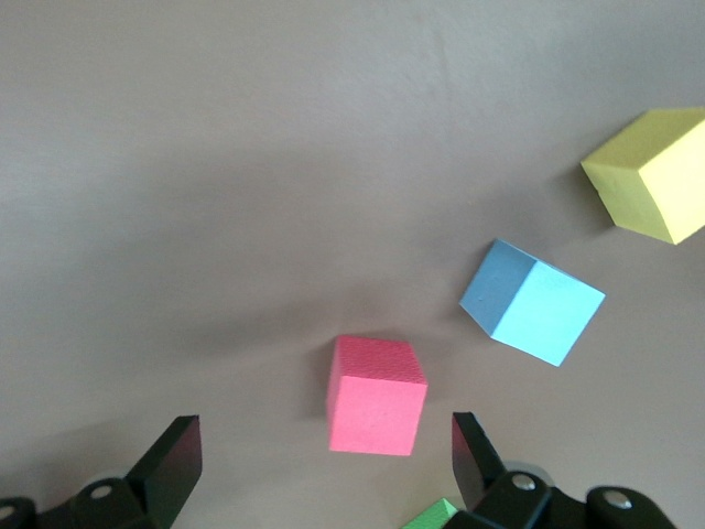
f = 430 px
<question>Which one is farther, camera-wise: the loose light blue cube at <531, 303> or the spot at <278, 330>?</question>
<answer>The spot at <278, 330>.</answer>
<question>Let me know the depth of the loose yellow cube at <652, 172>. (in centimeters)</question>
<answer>About 25.8 cm.</answer>
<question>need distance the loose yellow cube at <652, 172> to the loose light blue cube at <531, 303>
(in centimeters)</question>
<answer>About 10.7 cm.</answer>
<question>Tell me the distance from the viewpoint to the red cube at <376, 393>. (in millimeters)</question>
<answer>About 289 mm.</answer>
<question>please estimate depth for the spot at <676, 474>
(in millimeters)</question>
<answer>About 419 mm.</answer>
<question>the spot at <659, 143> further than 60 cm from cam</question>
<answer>No.</answer>
